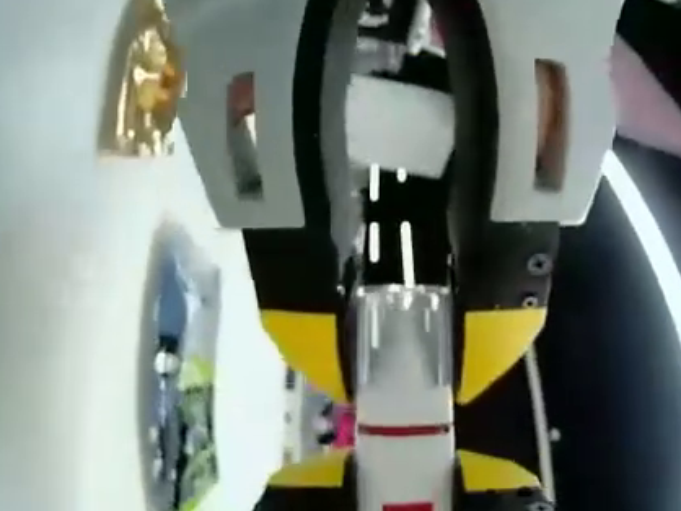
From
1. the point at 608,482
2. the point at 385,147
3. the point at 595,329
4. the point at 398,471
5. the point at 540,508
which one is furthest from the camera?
the point at 385,147

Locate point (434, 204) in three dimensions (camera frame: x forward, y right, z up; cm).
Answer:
(471.6, 129.0, 74.2)

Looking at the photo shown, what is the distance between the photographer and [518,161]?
0.060 m

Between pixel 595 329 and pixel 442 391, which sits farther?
pixel 595 329

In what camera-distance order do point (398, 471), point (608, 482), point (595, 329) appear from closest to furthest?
1. point (398, 471)
2. point (608, 482)
3. point (595, 329)

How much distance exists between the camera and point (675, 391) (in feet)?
3.874

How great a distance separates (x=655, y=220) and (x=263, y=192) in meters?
2.125

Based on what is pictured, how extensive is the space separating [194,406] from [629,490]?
247.9 centimetres

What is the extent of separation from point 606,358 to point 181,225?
8.551 feet

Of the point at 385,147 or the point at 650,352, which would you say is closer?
the point at 650,352

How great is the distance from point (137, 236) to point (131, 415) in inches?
3.67

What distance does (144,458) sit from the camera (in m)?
0.151

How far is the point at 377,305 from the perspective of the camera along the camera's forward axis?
10.1 cm

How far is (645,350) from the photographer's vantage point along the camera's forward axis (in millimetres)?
1500

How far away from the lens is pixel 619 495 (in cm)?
124.7

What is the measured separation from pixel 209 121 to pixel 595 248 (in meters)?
2.898

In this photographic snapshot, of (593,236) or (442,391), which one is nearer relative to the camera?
(442,391)

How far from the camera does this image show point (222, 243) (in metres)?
0.334

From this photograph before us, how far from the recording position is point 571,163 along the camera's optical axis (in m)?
0.058

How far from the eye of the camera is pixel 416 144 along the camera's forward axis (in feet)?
14.349

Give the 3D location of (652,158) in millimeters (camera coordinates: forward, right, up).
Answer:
(1605, 2076, 792)

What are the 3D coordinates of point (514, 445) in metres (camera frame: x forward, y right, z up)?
(2.454, 1.503, -1.681)

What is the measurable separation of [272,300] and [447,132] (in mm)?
4797
